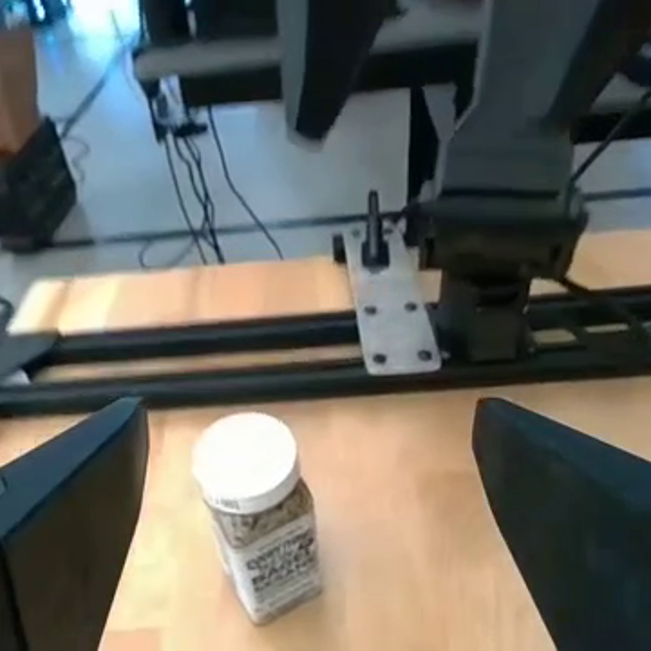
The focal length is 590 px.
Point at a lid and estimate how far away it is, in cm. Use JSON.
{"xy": [245, 460], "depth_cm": 24.4}
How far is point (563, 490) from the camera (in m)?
0.079
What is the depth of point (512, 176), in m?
0.310
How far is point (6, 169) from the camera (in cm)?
204.1
